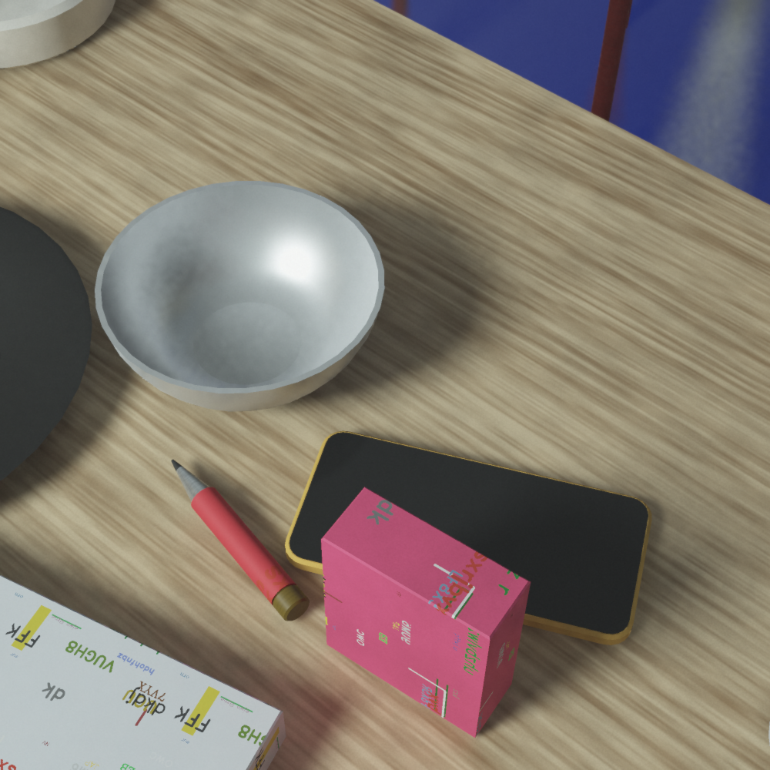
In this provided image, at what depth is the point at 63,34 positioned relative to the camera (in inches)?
32.54

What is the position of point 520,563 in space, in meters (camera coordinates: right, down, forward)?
(0.061, 0.081, 0.603)

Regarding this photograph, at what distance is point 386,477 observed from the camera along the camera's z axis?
0.632 metres

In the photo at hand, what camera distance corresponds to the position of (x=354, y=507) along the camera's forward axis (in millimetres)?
525

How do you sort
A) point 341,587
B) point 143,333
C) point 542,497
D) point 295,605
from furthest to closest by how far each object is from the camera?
point 143,333
point 542,497
point 295,605
point 341,587

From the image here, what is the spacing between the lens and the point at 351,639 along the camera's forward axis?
0.565m

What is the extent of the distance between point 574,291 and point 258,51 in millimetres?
274

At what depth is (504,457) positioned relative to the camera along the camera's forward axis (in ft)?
2.130

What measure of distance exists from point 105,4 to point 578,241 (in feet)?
1.141

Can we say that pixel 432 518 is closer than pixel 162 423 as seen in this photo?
Yes

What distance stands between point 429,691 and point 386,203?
31.0cm

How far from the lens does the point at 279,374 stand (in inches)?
26.58

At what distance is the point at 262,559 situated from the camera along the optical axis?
596 millimetres

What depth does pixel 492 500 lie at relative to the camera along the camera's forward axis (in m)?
0.624

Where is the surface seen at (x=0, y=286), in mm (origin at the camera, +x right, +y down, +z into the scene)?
(-204, -53, 705)

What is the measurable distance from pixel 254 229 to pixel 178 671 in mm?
256

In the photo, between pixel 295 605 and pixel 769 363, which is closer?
pixel 295 605

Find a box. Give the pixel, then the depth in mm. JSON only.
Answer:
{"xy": [422, 610], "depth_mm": 506}

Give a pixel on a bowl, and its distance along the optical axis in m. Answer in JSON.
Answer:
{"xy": [240, 293], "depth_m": 0.708}
